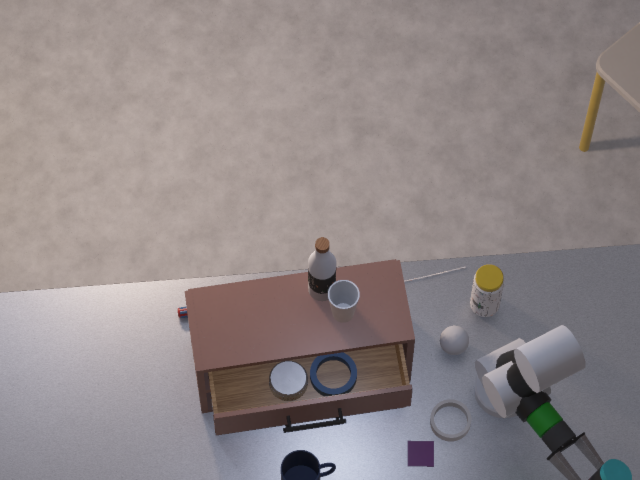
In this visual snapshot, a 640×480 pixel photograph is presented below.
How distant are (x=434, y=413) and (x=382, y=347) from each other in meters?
0.199

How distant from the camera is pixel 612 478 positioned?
14.867 ft

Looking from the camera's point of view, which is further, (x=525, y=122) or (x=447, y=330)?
(x=525, y=122)

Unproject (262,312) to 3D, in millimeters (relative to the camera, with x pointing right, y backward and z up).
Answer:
(-125, -4771, -157)

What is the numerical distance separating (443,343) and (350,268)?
1.015ft

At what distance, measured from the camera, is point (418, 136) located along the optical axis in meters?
6.111

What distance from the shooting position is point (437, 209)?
6.015 meters

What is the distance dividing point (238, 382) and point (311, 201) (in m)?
1.278

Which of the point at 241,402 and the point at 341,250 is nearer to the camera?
the point at 241,402

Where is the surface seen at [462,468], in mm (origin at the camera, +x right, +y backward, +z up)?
(316, -4888, -507)

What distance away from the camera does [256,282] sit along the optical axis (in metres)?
4.801

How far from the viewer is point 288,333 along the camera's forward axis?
475.0 cm

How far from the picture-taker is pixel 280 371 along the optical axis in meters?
4.800

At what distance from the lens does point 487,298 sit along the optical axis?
4.943 meters

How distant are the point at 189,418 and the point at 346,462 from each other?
1.202 ft

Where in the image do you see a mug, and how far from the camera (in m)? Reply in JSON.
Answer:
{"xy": [303, 466], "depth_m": 4.885}

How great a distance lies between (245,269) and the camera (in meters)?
5.937
